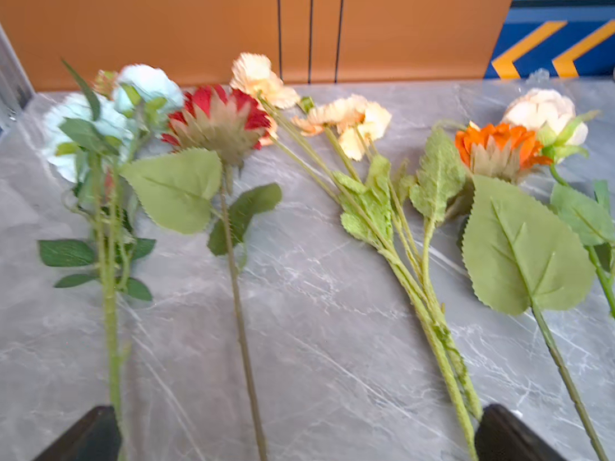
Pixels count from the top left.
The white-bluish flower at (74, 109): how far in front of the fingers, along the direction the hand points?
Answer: About 24.8 cm along the axis.
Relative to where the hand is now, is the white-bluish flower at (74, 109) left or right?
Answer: Left, that's it.
